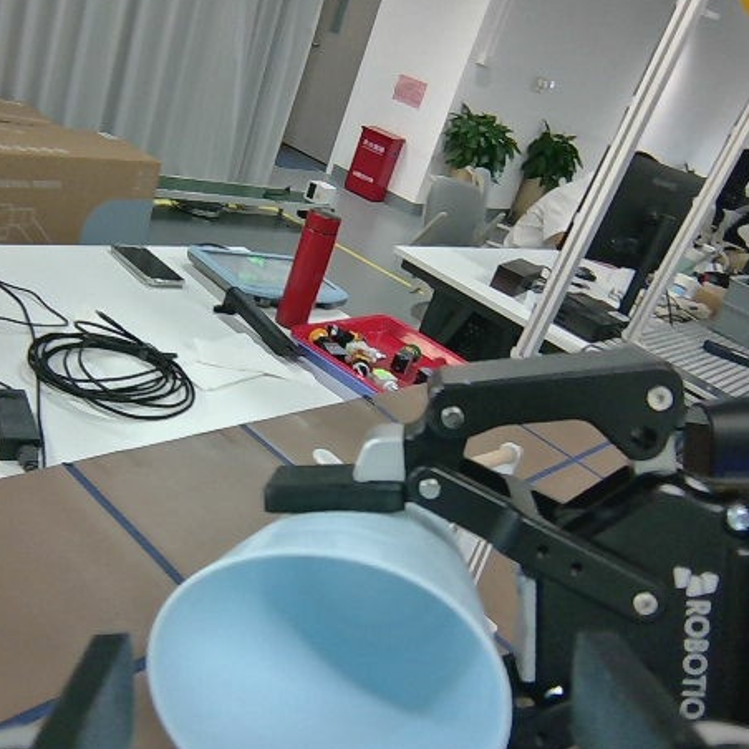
The blue cup sits 0.064 meters from the gripper's fingertips.
